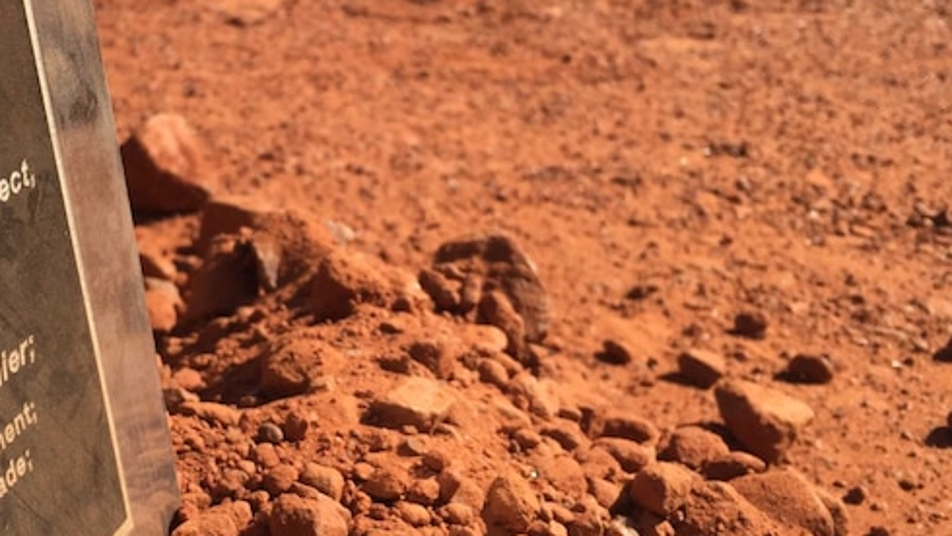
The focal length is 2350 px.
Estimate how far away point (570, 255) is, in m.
1.060
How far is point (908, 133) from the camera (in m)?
1.163
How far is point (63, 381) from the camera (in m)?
0.737
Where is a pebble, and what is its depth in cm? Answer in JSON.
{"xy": [168, 167], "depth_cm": 109.1}
